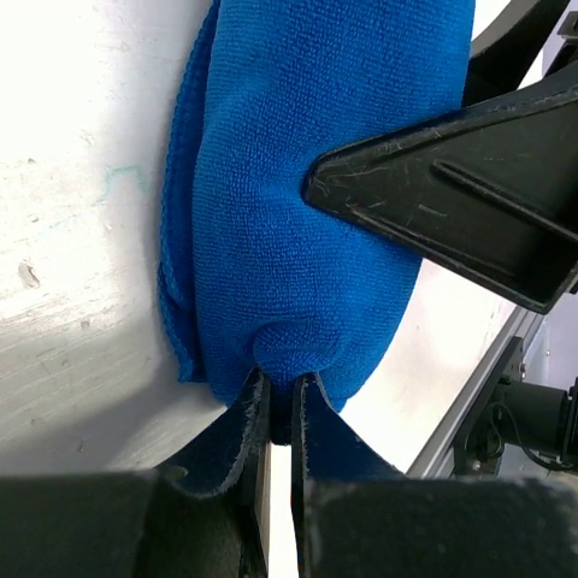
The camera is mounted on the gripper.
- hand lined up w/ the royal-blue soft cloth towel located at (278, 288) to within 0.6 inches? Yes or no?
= no
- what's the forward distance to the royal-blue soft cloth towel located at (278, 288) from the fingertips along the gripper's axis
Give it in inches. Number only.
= 0.4
